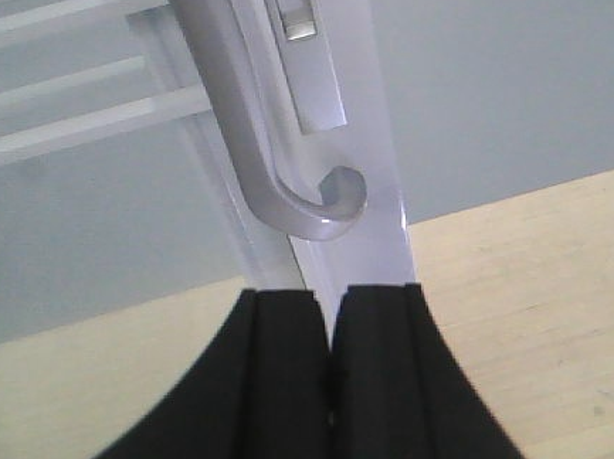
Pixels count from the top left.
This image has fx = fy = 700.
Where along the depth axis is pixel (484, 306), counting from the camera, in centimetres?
Roughly 122.5 cm.

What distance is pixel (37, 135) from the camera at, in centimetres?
Roughly 38.5 cm.

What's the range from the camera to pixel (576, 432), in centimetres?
Roughly 105.8 cm.

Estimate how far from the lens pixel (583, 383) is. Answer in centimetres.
Roughly 110.1 cm.

